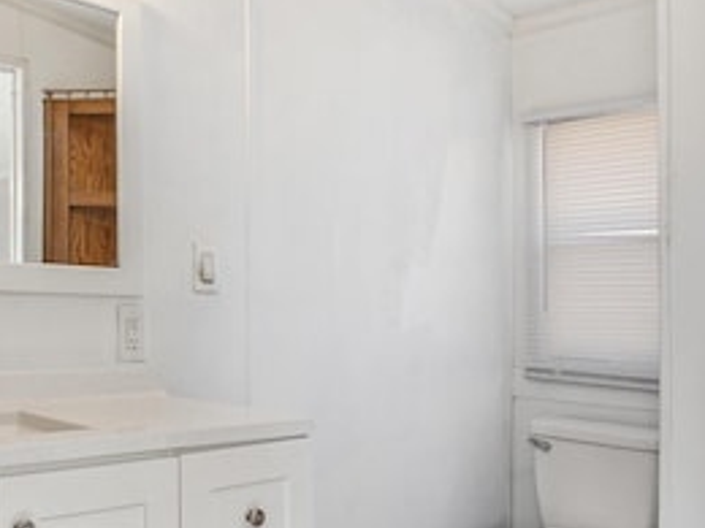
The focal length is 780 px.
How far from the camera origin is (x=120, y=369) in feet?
5.68

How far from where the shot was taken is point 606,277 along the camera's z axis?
2907 millimetres

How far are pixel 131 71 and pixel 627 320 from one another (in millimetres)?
1899

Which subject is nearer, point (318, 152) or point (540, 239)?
point (318, 152)

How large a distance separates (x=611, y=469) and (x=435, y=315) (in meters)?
0.72

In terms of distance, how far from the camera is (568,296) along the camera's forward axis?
299 centimetres

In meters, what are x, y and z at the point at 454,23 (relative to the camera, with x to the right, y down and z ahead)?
(0.33, -0.83, 2.87)

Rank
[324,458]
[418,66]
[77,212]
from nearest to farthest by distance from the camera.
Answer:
[77,212] < [324,458] < [418,66]

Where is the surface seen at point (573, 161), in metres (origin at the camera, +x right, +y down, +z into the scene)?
(0.77, -0.36, 3.03)

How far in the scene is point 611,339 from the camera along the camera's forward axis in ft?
9.40

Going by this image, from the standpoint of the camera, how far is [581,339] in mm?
2937

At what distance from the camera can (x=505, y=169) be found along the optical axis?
10.1 feet

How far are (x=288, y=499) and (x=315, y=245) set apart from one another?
96cm

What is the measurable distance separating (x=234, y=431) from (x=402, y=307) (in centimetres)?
126

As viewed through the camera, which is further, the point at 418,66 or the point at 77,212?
the point at 418,66

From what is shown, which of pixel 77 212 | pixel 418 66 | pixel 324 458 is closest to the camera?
pixel 77 212

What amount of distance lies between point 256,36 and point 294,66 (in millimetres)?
155

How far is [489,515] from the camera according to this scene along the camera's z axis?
2.85 metres

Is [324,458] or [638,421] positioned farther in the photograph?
[638,421]

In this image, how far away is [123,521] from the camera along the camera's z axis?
118cm

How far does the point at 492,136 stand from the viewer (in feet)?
9.92

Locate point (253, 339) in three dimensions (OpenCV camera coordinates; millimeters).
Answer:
(-271, 204, 2044)

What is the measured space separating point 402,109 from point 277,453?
4.87 ft
